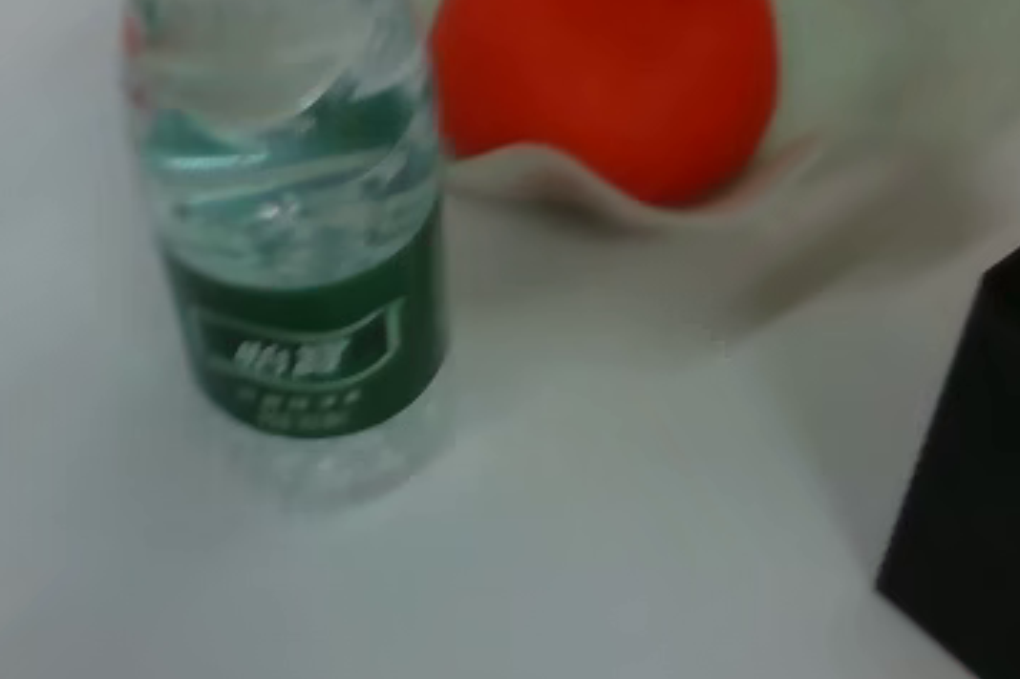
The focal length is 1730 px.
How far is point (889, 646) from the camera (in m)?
0.375
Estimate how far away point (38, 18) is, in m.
0.497
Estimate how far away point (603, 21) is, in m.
0.412
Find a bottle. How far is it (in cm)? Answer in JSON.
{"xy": [273, 50], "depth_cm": 29.8}
